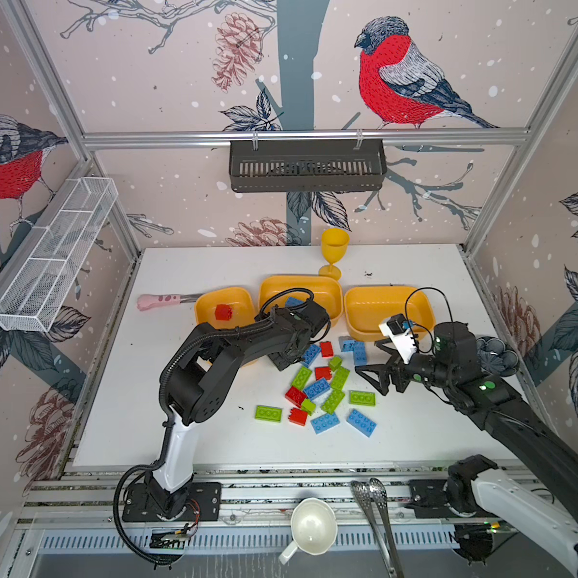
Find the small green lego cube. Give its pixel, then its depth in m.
(309, 406), 0.866 m
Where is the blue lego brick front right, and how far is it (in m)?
(363, 424), 0.837 m
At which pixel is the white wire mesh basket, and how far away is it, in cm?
(69, 235), 85.0 cm
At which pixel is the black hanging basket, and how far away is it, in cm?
(295, 165), 110.0 cm
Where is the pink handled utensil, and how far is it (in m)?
(145, 301), 1.069 m
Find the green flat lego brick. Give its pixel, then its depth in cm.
(275, 414), 86.3 cm
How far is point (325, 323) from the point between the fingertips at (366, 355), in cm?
11.8
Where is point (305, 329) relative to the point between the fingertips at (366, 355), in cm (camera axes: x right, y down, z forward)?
-14.0, -6.7, -5.9
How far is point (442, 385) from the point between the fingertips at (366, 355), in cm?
17.2
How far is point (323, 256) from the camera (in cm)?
110.4
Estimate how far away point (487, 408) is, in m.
0.55
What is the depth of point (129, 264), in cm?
128.4
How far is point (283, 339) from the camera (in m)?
0.67
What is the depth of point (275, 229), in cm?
124.4
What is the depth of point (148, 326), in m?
1.06
